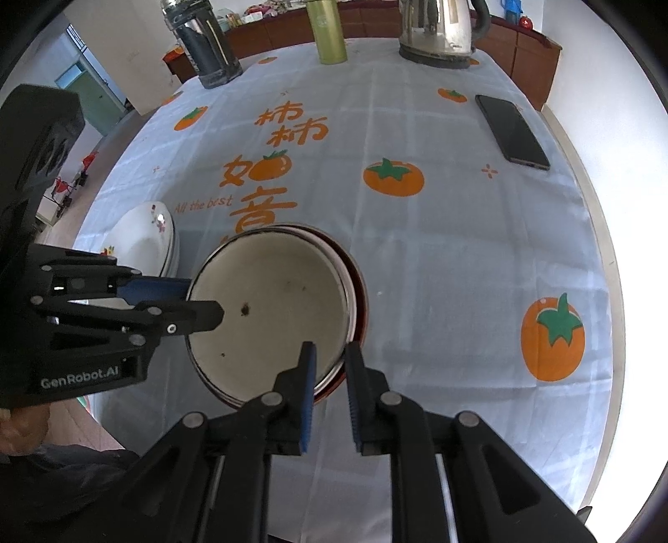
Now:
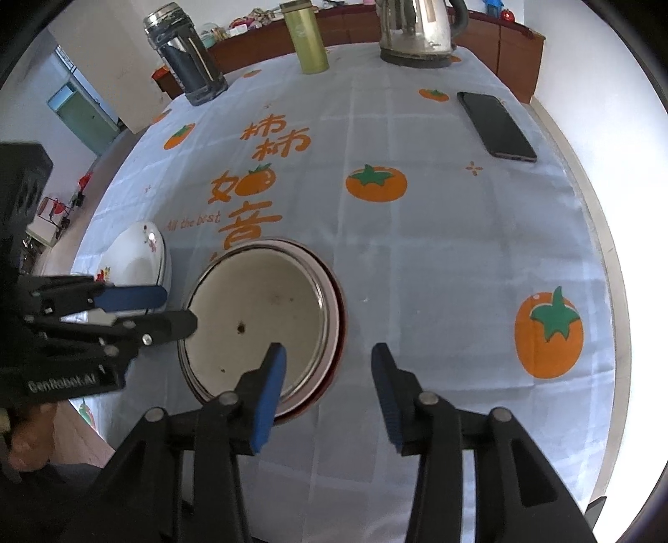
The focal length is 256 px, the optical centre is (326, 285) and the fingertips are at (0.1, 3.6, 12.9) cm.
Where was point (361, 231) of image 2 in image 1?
[378, 224]
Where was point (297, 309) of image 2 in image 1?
[309, 298]
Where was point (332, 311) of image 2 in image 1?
[350, 303]
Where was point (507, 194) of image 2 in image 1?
[521, 199]
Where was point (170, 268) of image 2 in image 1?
[178, 249]
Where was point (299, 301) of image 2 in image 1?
[313, 290]
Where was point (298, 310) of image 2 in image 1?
[311, 299]
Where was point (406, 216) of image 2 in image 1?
[423, 213]
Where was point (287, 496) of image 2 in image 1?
[289, 488]
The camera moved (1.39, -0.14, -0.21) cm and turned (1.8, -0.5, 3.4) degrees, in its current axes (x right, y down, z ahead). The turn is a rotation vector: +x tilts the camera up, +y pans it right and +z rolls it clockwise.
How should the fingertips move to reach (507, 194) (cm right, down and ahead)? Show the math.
Match in image 1: (521, 199)
Lens distortion: too large to triangulate
Estimated depth ≈ 20.9 cm
Right of the camera ≈ 19.3 cm
Down from the camera ≈ -9.8 cm
From the fingertips = (right, down, depth) - fingertips = (19.3, -9.8, 20.9) - (0.1, 3.6, 12.9) = (19.2, -13.4, 8.0) cm
Between the fingers? no
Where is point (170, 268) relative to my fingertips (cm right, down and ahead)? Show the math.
Match in image 1: (178, 249)
Lens distortion: too large to triangulate
Estimated depth ≈ 24.8 cm
Right of the camera ≈ -17.5 cm
Down from the camera ≈ -2.0 cm
From the fingertips = (right, down, depth) - fingertips = (-17.5, -2.0, 24.8) - (0.1, 3.6, 12.9) = (-17.6, -5.6, 11.9) cm
Between the fingers? no
